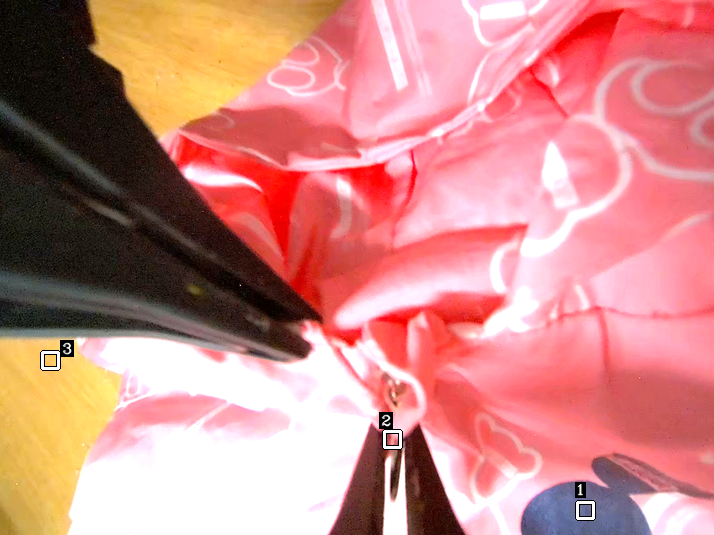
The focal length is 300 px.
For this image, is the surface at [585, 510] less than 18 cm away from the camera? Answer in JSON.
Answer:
{"answer": true}
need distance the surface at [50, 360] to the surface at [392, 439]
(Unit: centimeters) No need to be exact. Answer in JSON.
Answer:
{"answer_cm": 36}
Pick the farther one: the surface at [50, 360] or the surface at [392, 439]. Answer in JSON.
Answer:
{"answer": "surface at [50, 360]"}
